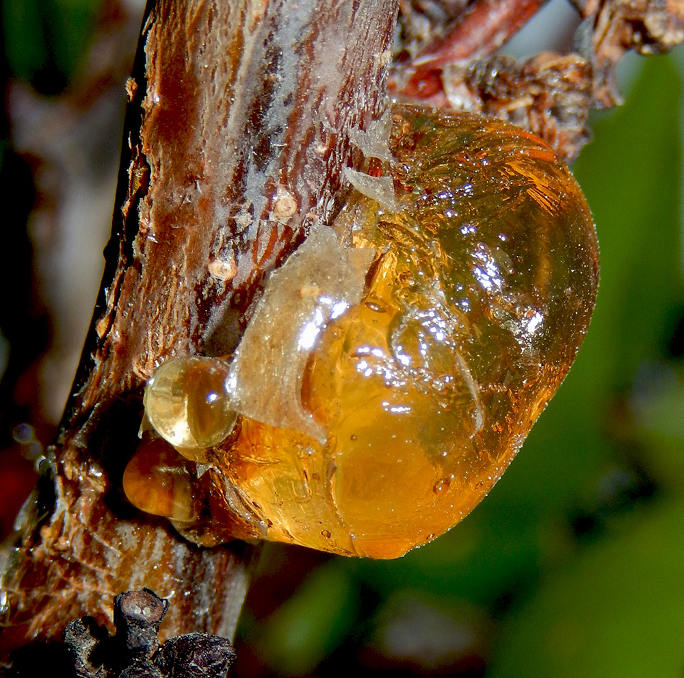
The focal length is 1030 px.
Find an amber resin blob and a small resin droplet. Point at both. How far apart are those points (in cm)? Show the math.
Amber resin blob: pixel (395, 346), depth ≈ 4.9 cm
Small resin droplet: pixel (190, 403), depth ≈ 4.9 cm
Gap in the image plane ≈ 1.0 cm
Depth gap = 4.9 − 4.9 = 0.0 cm
Straight-line distance = √(gap in the image plane² + depth gap²) = √(1.0² + 0.0²) = 1.0 cm
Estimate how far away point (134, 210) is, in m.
0.053
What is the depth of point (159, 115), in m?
0.051
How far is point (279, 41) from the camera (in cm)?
5.0
